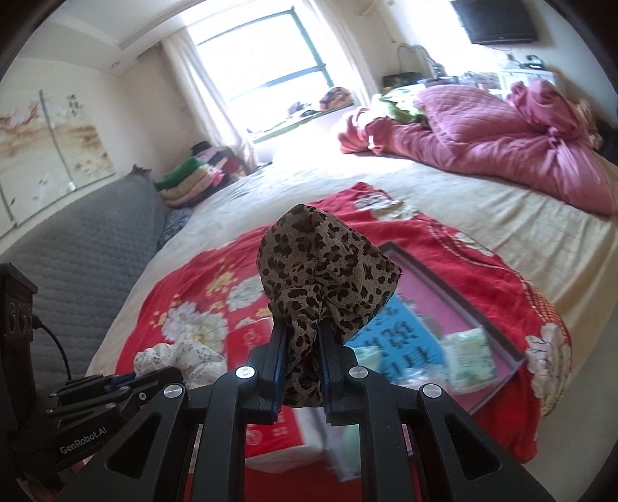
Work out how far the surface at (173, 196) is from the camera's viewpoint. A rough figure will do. 68 inches
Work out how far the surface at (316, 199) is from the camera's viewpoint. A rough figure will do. 31 inches
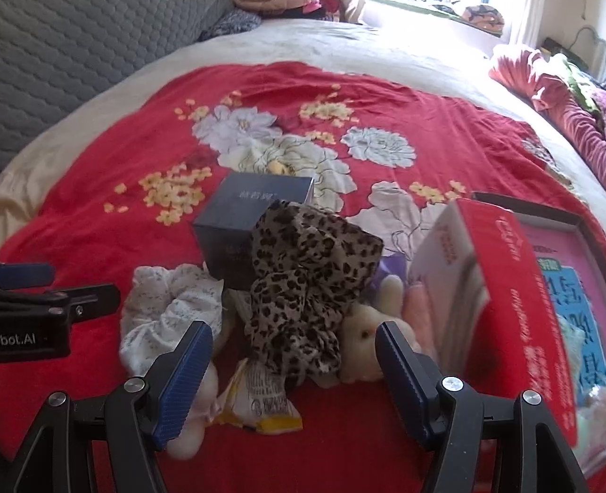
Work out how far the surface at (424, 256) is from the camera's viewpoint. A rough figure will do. 8 inches
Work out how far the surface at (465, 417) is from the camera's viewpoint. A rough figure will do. 2 inches
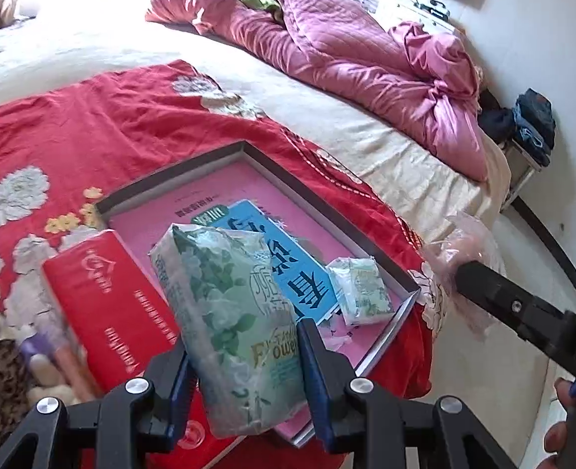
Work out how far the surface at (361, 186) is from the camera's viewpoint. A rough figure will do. 18 inches
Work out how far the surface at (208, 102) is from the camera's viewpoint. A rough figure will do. 20 inches
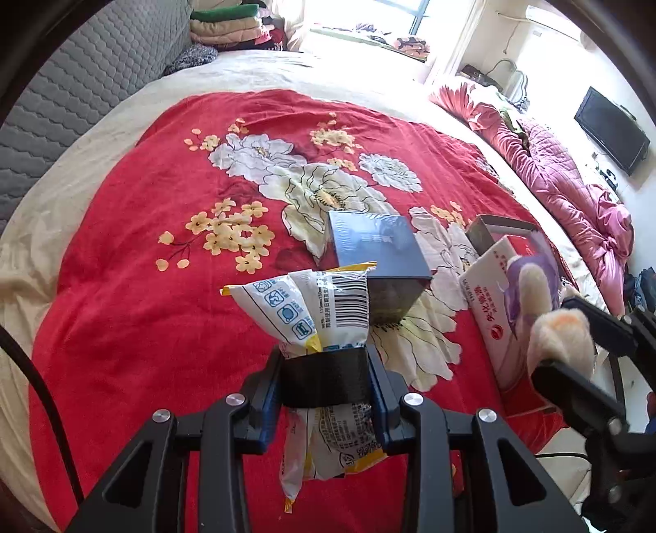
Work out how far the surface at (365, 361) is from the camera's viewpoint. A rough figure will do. 4 inches
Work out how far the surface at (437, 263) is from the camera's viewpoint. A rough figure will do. 11 inches
